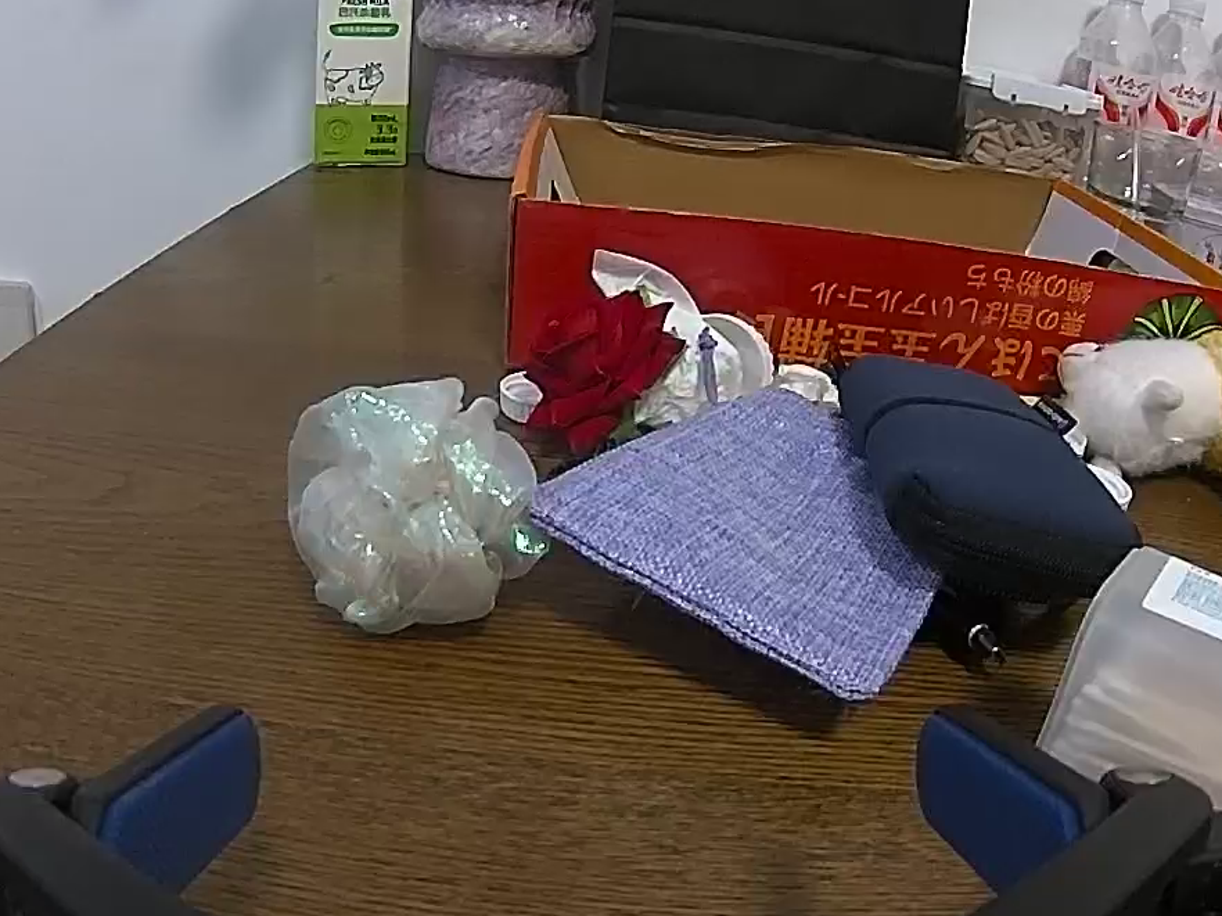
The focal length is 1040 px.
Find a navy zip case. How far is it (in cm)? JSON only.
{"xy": [978, 481], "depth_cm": 25.1}
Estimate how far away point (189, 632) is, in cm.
25.7
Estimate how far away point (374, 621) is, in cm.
25.1
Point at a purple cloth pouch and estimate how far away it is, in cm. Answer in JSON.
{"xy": [744, 530], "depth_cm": 27.2}
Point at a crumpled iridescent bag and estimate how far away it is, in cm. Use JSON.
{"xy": [403, 503], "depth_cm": 24.1}
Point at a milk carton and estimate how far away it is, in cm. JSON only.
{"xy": [363, 25], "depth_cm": 73.1}
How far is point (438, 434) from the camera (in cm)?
24.5
